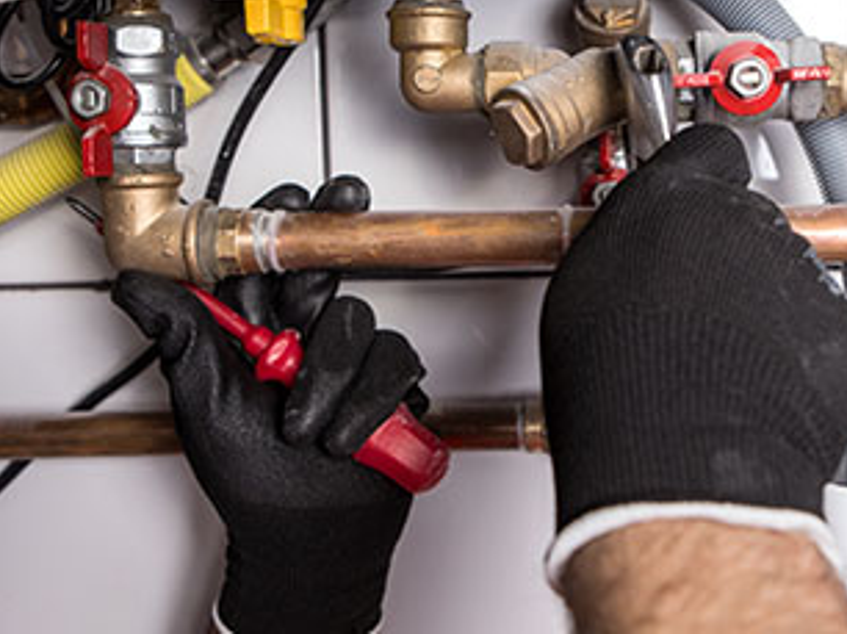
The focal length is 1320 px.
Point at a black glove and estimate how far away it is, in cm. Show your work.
Pixel: (696, 344)
Endpoints: (685, 131), (707, 499)
Size in pixels = sqrt((707 - 685)^2 + (499 - 131)^2) = 369 px
Actual size ≈ 12.7 cm
Depth = focal length * actual size / size in pixels = 1320 * 12.7 / 369 = 45.4 cm
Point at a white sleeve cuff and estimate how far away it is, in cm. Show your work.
Pixel: (679, 513)
Endpoints: (554, 538), (823, 521)
Size in pixels = sqrt((823 - 554)^2 + (538 - 521)^2) = 270 px
Actual size ≈ 8.7 cm
Depth = focal length * actual size / size in pixels = 1320 * 8.7 / 270 = 42.5 cm
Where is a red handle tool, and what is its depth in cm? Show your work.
Pixel: (380, 447)
Endpoints: (186, 286), (441, 480)
Size in pixels = sqrt((441 - 186)^2 + (480 - 286)^2) = 320 px
Actual size ≈ 13.9 cm
Depth = focal length * actual size / size in pixels = 1320 * 13.9 / 320 = 57.3 cm
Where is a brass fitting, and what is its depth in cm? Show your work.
Pixel: (557, 109)
Endpoints: (502, 145), (615, 73)
Size in pixels = sqrt((615 - 502)^2 + (145 - 73)^2) = 134 px
Actual size ≈ 5.0 cm
Depth = focal length * actual size / size in pixels = 1320 * 5.0 / 134 = 49.3 cm
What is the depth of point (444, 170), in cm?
65.7
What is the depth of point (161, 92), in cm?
56.6
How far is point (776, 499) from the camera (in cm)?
42.9
